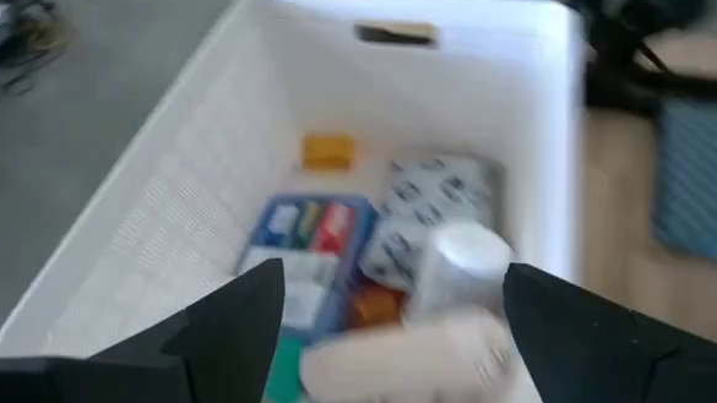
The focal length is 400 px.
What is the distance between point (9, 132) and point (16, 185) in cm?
35.2

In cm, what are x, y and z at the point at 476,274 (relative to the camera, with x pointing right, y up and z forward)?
(8.6, -5.4, 28.9)

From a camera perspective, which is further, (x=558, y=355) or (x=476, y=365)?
(x=476, y=365)

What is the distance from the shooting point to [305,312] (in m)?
0.335

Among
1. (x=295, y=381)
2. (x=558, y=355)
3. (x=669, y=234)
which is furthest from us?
(x=669, y=234)

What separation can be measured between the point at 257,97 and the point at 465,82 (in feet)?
0.708

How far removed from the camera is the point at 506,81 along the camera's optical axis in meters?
0.379

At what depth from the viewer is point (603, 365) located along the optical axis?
68 mm

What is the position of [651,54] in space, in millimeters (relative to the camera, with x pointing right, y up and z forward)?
(373, 187, 503)

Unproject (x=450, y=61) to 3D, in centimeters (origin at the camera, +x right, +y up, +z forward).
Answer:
(8.8, 13.5, 38.4)

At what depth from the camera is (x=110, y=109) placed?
1.803 metres

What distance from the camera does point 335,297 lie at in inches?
13.53

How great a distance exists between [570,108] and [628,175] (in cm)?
23.4

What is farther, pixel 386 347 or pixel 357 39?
pixel 357 39

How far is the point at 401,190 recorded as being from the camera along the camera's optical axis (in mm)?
425

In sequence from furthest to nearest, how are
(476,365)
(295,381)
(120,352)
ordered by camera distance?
(295,381) → (476,365) → (120,352)

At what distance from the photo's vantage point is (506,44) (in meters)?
0.351

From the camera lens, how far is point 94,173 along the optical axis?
63.74 inches

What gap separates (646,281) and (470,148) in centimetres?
21.8

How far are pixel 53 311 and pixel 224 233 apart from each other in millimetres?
170

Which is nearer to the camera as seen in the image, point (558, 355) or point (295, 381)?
point (558, 355)

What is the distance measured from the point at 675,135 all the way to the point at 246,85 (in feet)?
1.552

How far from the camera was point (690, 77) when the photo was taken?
0.471m
